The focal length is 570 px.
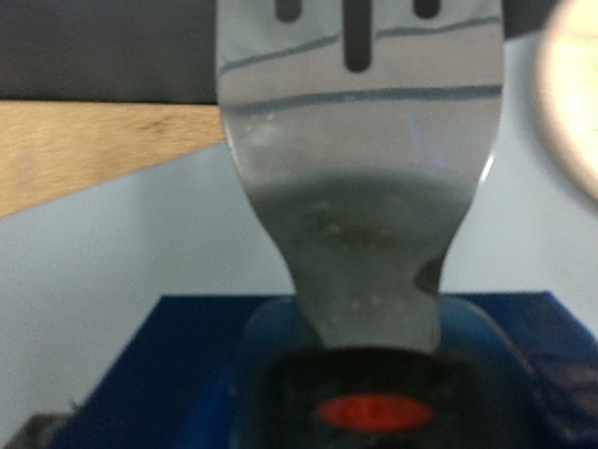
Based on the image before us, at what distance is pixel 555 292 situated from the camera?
0.17 meters

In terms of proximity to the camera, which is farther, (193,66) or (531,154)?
(193,66)

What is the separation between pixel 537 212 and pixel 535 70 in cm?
4.9

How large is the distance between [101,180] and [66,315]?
0.956 ft

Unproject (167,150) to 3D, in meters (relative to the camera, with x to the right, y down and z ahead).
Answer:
(-0.109, -0.056, 0.441)

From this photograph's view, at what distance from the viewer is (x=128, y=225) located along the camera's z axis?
0.571 ft

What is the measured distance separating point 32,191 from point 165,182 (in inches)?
11.98

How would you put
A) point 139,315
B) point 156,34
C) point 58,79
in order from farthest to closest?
point 58,79, point 156,34, point 139,315

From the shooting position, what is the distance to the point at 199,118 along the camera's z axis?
455 mm

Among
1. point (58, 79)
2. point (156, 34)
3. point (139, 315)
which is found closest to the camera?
point (139, 315)

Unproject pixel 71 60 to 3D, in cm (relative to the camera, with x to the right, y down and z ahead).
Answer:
(-17.2, -11.8, 41.8)

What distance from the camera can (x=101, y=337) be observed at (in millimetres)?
164

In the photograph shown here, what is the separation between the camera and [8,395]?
0.522ft

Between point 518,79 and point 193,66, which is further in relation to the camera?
point 193,66

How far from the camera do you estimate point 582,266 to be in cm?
17.6

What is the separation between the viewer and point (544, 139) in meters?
0.19

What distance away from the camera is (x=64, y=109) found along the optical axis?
458mm

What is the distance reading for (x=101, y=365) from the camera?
16.2cm

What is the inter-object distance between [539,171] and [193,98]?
0.33m

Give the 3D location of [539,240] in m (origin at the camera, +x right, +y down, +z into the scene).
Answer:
(0.071, 0.005, 0.178)

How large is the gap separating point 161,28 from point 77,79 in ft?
0.31

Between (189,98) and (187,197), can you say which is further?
(189,98)
